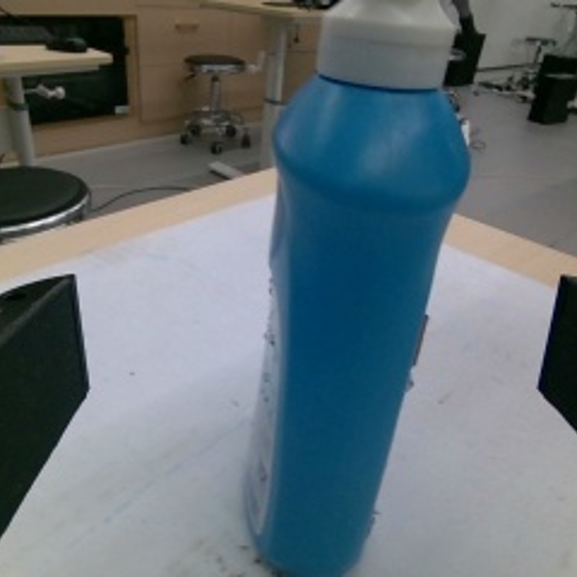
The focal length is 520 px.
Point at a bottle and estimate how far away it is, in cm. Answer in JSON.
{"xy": [359, 299], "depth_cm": 13.1}
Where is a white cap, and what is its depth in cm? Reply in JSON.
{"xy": [388, 39], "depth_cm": 11.7}
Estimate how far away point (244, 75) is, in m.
2.904
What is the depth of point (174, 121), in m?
2.773
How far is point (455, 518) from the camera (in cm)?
22.1
